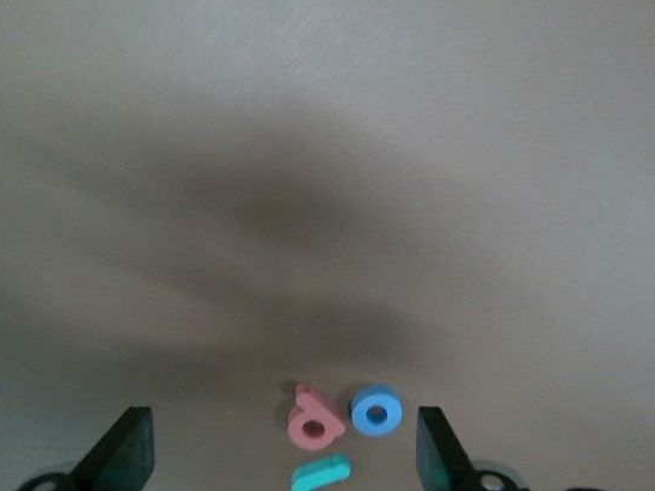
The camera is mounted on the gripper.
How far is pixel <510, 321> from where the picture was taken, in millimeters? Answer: 221 millimeters.
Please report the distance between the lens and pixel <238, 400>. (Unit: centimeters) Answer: 22.2 centimeters.
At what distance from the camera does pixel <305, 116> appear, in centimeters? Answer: 18.2 centimeters.
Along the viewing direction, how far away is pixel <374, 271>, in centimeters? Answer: 20.6 centimeters.
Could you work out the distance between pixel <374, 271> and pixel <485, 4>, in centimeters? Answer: 11.5 centimeters.
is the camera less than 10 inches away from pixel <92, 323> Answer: Yep.
